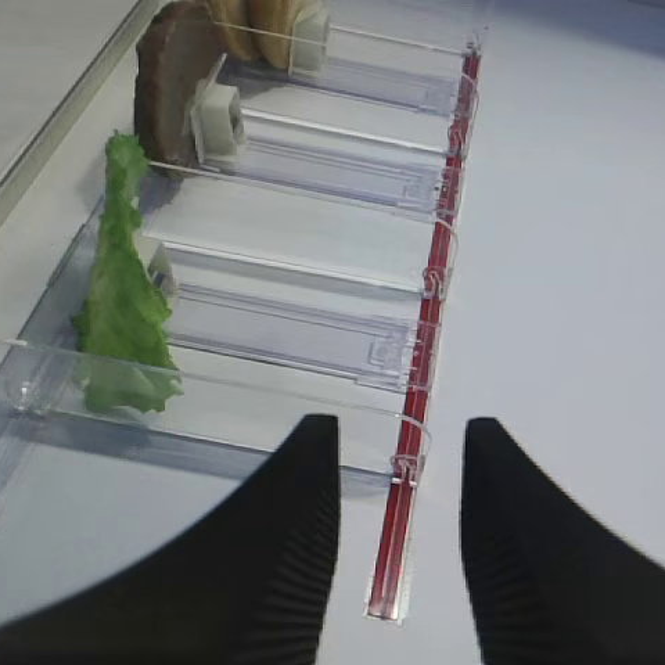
Q: Robot: what's my move to the red strip in my own frame, on all axes in mm? Answer in JSON. Use signs: + is left and down and forward.
A: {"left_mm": 2, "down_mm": 114, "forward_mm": 137}
Q: What is the projected distance from the fingertips to the lettuce along the approach direction in mm? Answer in JSON.
A: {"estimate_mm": 135}
Q: How far is the lettuce laterally from where the fingertips are in mm? Answer in JSON. Positive means left.
A: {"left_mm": 107}
